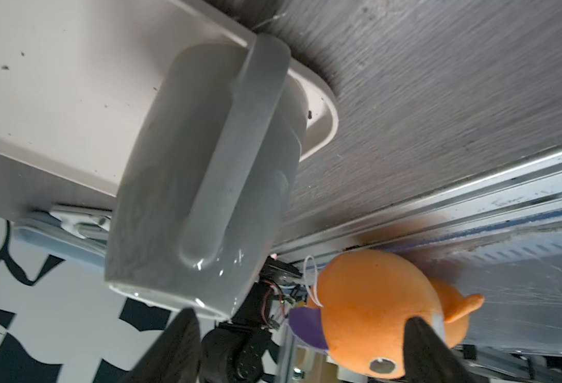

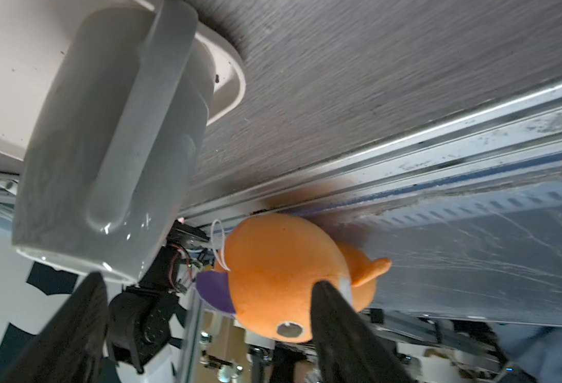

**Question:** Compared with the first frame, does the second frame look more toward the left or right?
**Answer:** right

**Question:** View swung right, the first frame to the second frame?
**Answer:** yes

